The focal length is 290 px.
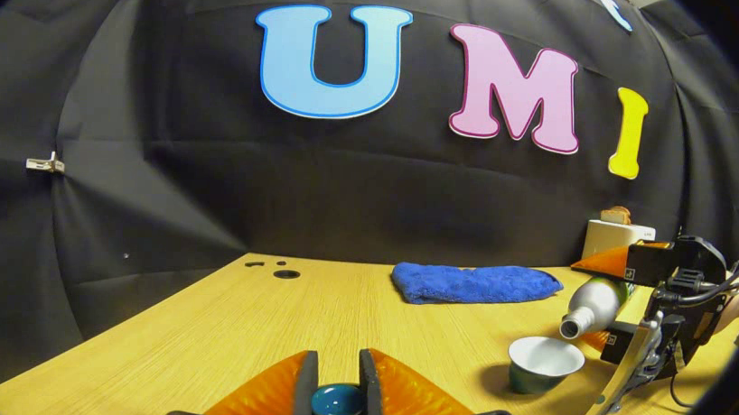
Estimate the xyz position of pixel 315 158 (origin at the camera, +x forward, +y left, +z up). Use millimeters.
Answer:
(600, 114, 121)

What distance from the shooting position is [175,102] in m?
0.524

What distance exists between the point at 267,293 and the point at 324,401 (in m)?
0.376

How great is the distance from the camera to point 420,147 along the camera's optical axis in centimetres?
60.5

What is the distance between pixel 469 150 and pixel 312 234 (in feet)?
1.384

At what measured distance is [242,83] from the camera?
53.2 centimetres

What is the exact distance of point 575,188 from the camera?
637 mm

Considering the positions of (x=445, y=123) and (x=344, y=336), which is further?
(x=445, y=123)

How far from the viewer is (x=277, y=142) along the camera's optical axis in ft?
1.914

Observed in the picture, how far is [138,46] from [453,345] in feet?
3.226

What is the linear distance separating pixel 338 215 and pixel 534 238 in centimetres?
51.7

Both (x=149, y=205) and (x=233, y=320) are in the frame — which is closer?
(x=233, y=320)

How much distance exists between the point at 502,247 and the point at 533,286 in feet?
0.580

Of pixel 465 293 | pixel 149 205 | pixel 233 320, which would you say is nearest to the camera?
pixel 233 320

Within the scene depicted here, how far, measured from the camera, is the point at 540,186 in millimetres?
636

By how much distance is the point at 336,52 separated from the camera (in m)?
0.531

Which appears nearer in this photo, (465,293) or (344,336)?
(344,336)

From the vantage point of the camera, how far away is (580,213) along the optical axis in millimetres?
656

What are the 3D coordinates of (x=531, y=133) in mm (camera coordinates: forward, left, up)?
(599, -398, 207)

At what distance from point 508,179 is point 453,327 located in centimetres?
43.2

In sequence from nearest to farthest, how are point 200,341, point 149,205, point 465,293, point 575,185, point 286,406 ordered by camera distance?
point 286,406 < point 200,341 < point 465,293 < point 149,205 < point 575,185

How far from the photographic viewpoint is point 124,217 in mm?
493

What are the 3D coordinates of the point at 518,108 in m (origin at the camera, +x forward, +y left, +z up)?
(0.581, -0.358, 0.267)
